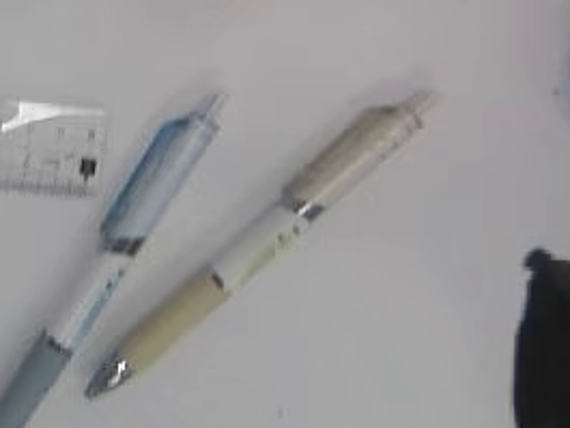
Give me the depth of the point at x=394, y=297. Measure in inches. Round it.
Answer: Close to 14 inches.
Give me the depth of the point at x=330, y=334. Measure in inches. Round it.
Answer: Close to 14 inches.
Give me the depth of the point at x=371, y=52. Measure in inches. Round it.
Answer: Close to 14 inches.
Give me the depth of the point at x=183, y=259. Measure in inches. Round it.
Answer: Close to 14 inches.
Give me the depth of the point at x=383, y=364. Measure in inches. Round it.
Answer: Close to 14 inches.
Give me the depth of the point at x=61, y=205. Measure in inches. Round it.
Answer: Close to 14 inches.
